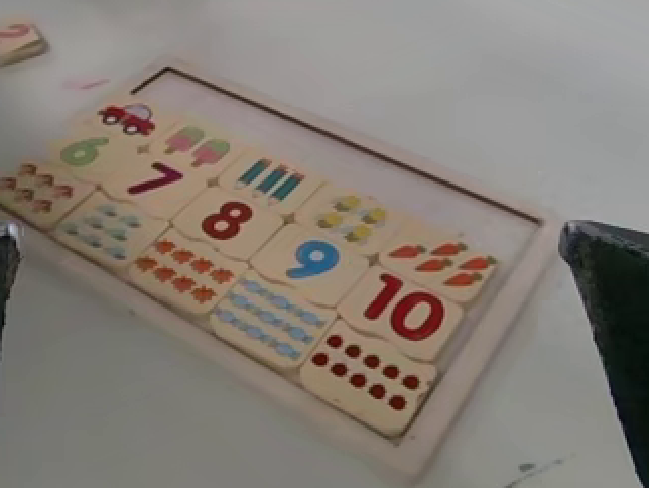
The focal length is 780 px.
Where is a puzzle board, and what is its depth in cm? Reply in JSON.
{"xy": [333, 269], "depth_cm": 27.0}
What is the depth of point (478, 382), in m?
0.236
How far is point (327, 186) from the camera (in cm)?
30.3
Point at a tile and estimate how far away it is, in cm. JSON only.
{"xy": [263, 315], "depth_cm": 25.6}
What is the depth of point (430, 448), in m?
0.220
